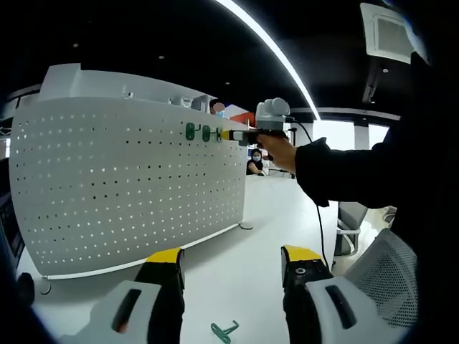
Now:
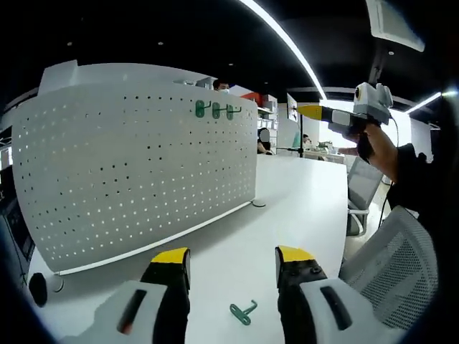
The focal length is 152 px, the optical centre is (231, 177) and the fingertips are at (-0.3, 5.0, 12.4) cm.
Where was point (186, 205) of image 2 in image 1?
[173, 225]
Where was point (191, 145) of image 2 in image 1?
[181, 167]
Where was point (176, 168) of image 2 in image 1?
[164, 189]
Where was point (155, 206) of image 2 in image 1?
[143, 225]
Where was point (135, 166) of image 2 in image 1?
[125, 184]
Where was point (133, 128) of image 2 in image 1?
[127, 147]
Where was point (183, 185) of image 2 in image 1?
[170, 206]
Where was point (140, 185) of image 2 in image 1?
[129, 204]
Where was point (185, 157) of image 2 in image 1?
[174, 178]
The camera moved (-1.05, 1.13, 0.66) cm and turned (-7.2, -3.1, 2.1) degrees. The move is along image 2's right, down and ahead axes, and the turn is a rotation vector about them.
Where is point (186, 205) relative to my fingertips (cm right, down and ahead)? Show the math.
In image 1: (173, 225)
Lens distortion: small
Corrected for the turn = (173, 225) rotated by (7.2, 3.1, -2.1) degrees = (185, 206)
Shift in x = 185 - 186 = -1 px, too small to triangulate
Depth by eye: about 36.0 cm
Right of the camera: about -11.1 cm
Down from the camera: about 6.8 cm
From the fingertips = (right, down, depth) - fingertips = (-11.1, 6.8, 36.0) - (-0.3, 5.0, 12.4) = (-10.8, 1.8, 23.6) cm
Between the fingers? no
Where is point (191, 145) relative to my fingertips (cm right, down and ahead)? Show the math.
In image 1: (181, 167)
Lens distortion: small
Corrected for the turn = (181, 167) rotated by (7.2, 3.1, -2.1) degrees = (189, 150)
Shift in y = 150 - 145 = 5 px, too small to triangulate
Depth by eye: about 34.0 cm
Right of the camera: about -9.1 cm
Down from the camera: about -7.4 cm
From the fingertips = (right, down, depth) - fingertips = (-9.1, -7.4, 34.0) - (-0.3, 5.0, 12.4) = (-8.8, -12.4, 21.6) cm
Between the fingers? no
